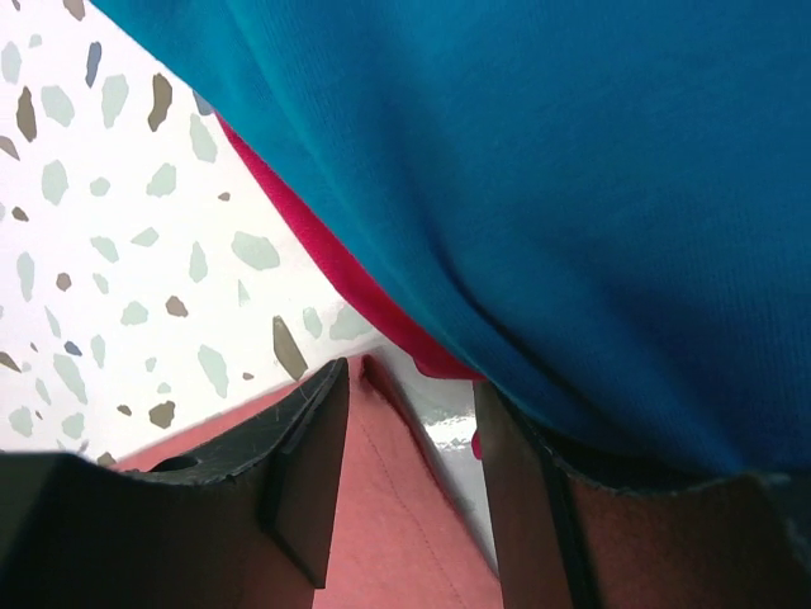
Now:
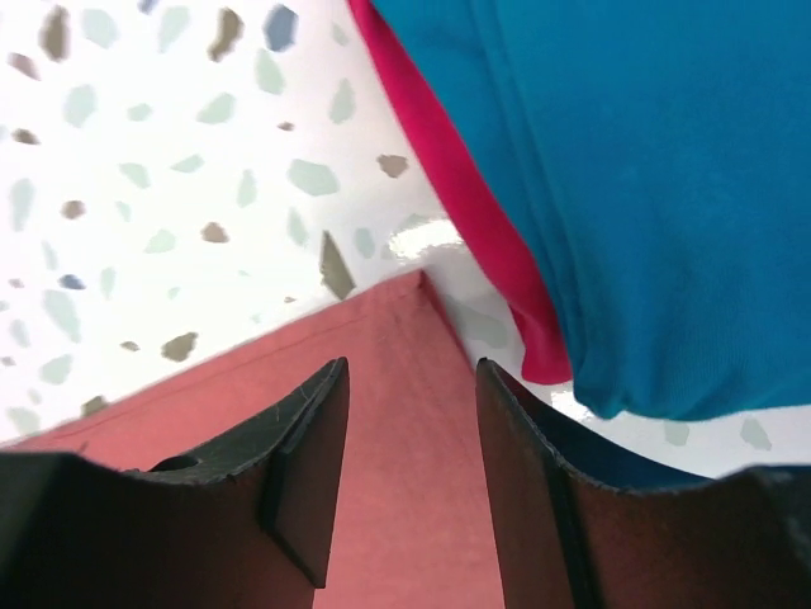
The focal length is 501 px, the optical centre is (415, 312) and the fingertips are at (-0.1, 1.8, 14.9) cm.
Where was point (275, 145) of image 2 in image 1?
[217, 216]
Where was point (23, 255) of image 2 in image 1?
[34, 322]
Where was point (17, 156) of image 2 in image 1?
[16, 232]
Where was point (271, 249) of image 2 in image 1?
[227, 324]
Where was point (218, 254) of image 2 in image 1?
[182, 327]
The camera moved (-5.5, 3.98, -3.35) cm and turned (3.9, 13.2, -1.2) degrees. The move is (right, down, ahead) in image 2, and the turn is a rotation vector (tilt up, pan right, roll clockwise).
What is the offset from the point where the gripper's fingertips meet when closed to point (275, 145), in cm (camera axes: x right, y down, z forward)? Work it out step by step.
Match in image 1: (217, 216)
Lens distortion: small
Corrected for the turn = (217, 216) rotated by (-3.9, -13.2, 1.2) degrees = (73, 235)
Parallax in x = 73 - 275 = -202 px
Pixels from centre = 73 - 415 = -342 px
Depth = (focal length * move right - pixels from centre * move ahead) / parallax = (501 * (-5.5) - (-342) * (-3.35)) / (-202) = (-2755.5 - 1145.7) / (-202) = -3901.2 / (-202) = 19.3 cm
Right of the camera = (x - centre x) * depth / focal length = (275 - 415) * 19.3 / 501 = -5.4 cm
Down from the camera = (y - centre y) * depth / focal length = (145 - 312) * 19.3 / 501 = -6.4 cm
Offset = (right, down, depth) - fingertips = (-5.4, -6.4, 19.3) - (-0.1, 1.8, 14.9) = (-5.3, -8.2, 4.4) cm
Between the fingers? no
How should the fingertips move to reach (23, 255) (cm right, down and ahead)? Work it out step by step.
Match in image 1: (34, 322)
Lens distortion: small
Corrected for the turn = (34, 322) rotated by (-3.9, -13.2, 1.2) degrees = (-194, 352)
Parallax in x = -194 - 23 = -217 px
Pixels from centre = -194 - 415 = -609 px
Depth = (focal length * move right - pixels from centre * move ahead) / parallax = (501 * (-5.5) - (-609) * (-3.35)) / (-217) = (-2755.5 - 2040.15) / (-217) = -4795.65 / (-217) = 22.1 cm
Right of the camera: about -17.6 cm
Down from the camera: about -2.5 cm
Offset = (right, down, depth) - fingertips = (-17.6, -2.5, 22.1) - (-0.1, 1.8, 14.9) = (-17.5, -4.3, 7.2) cm
Between the fingers? no
